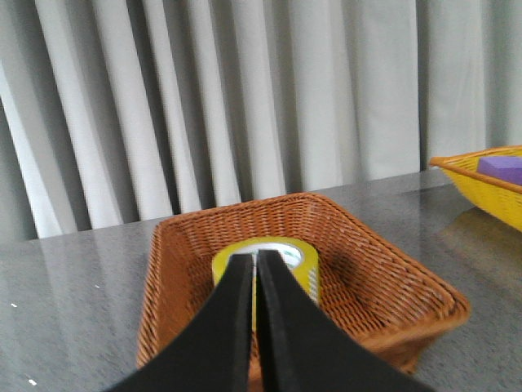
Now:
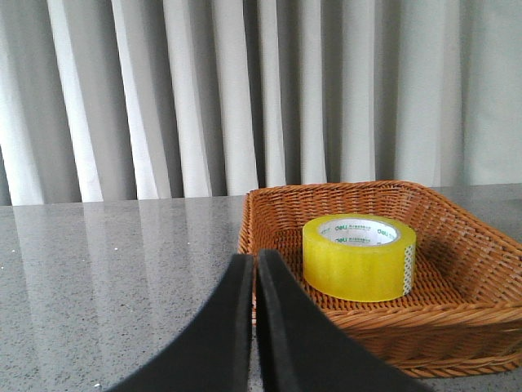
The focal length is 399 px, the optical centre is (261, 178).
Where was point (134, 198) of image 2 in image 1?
[34, 236]
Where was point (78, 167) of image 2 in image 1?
out of view
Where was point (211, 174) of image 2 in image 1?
[119, 199]
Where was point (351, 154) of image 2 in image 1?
[259, 163]
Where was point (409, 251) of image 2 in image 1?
[312, 274]
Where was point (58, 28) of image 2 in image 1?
out of view
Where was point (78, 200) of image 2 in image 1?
out of view
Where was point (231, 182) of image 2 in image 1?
[142, 206]
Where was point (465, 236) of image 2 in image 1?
[361, 247]
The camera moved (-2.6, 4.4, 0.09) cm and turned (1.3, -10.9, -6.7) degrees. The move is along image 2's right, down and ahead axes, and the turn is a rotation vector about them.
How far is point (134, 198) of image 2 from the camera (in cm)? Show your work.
Match in image 1: (34, 236)
Lens distortion: small
Corrected for the turn = (34, 236) rotated by (-1.3, 10.9, 6.7) degrees = (120, 219)
Parallax in y = 219 - 198 = 21 px
Pixels from centre = 219 - 178 = 41 px
Depth = (focal length * move down - pixels from centre * move ahead) / parallax = (399 * 4.4 - 41 * 0.09) / 21 = (1755.6 - 3.69) / 21 = 1751.91 / 21 = 83.4 cm
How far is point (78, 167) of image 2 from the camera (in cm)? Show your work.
Match in image 1: out of view, so can't triangulate
Depth: about 79.7 cm
